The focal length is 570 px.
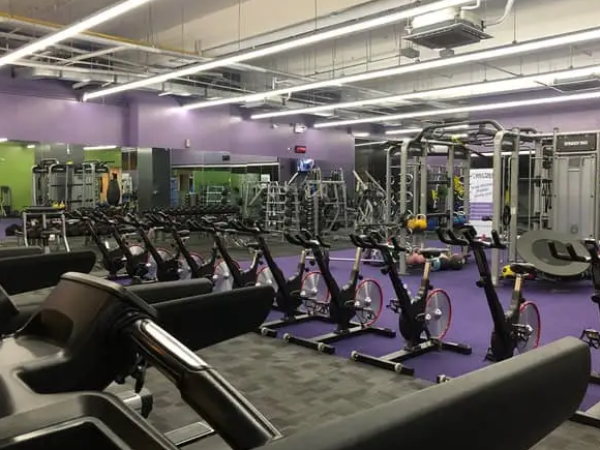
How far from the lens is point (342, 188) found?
15526 mm

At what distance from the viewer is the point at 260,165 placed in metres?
16.5

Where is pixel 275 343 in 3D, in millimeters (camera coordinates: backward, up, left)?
(-5319, -1113, 227)

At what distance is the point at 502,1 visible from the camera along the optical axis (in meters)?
8.59

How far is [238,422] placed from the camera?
23.4 inches

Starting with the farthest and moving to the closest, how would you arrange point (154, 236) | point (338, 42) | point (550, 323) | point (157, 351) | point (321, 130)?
point (321, 130) > point (338, 42) > point (154, 236) > point (550, 323) > point (157, 351)

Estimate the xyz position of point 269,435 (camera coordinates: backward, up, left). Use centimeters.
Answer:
(-59, -22, 3)

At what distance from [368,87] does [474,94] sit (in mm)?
2623

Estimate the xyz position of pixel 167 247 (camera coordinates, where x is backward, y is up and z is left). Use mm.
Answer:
(-10102, -403, 2353)

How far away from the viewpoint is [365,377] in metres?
4.38

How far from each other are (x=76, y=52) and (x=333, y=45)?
4852mm

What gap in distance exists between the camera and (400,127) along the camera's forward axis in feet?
62.8

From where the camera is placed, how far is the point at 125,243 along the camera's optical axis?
8.28m

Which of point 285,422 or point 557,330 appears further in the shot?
point 557,330

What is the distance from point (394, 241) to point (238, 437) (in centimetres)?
501

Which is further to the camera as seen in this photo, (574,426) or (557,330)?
(557,330)

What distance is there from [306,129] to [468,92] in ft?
19.5

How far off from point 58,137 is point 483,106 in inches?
370

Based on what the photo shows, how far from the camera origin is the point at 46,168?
12317 millimetres

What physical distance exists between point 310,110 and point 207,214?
11.1 ft

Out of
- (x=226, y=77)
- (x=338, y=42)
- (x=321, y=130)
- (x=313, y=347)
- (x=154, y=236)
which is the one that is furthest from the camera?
(x=321, y=130)

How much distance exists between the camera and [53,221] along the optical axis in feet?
31.0

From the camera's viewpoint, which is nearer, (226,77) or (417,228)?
(417,228)
